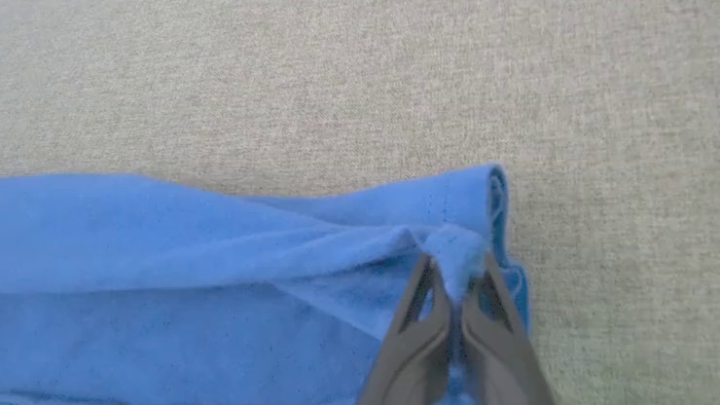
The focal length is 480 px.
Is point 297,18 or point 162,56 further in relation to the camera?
point 162,56

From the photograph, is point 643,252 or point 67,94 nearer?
point 643,252

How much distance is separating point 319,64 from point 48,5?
283mm

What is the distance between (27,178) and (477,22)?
0.20 meters

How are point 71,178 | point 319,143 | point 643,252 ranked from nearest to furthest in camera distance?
1. point 643,252
2. point 319,143
3. point 71,178

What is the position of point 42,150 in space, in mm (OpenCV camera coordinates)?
(-160, -26, 282)

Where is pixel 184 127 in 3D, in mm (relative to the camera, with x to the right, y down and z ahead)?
(-75, -33, 232)

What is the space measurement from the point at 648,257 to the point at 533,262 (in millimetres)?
32

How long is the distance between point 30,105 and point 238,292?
21.6cm

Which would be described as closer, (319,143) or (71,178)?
(319,143)

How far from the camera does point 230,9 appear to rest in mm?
265

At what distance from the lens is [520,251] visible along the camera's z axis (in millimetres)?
137

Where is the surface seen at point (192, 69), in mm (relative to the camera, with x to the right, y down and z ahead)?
(-77, -62, 251)

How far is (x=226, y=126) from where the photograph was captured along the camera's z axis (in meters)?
0.22

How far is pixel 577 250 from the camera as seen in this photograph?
129mm

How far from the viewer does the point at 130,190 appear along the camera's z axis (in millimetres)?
202

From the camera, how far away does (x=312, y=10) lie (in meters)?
0.23

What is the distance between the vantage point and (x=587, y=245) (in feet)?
0.42

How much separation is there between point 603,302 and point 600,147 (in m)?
0.05

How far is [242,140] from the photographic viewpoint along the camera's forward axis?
0.688 ft

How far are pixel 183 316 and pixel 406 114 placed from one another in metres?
0.11

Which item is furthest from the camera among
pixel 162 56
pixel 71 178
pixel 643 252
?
pixel 162 56

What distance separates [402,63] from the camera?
0.19 meters
